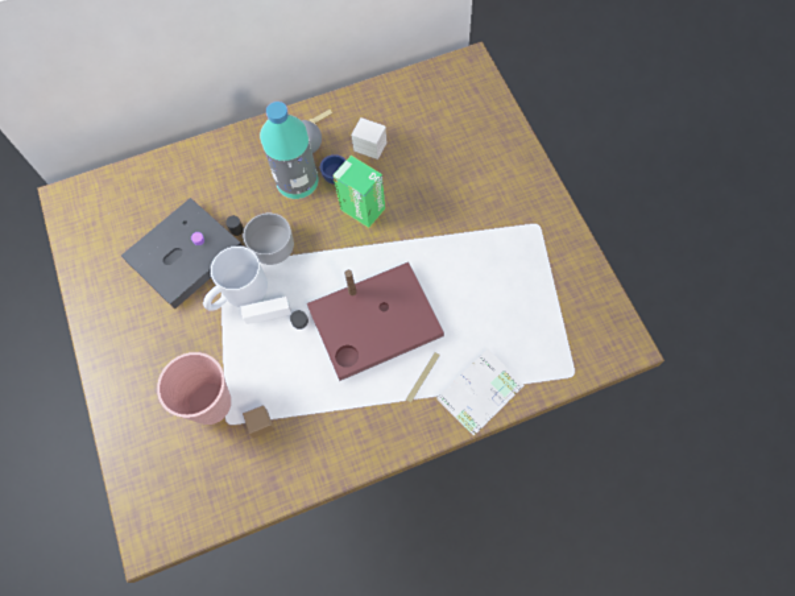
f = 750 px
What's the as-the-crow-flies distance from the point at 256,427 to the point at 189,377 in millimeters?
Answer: 122 mm
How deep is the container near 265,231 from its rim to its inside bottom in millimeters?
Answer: 35 mm
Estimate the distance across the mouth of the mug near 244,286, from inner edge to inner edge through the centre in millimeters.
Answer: 69 mm
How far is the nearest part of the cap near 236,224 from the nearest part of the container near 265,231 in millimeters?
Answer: 18 mm
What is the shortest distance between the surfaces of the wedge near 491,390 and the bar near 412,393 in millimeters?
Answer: 29 mm
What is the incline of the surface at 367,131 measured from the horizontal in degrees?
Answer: 1 deg
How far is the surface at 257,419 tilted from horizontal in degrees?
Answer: 1 deg
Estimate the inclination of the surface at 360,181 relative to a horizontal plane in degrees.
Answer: 1 deg
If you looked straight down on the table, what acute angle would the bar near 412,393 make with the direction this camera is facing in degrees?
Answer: 36 deg
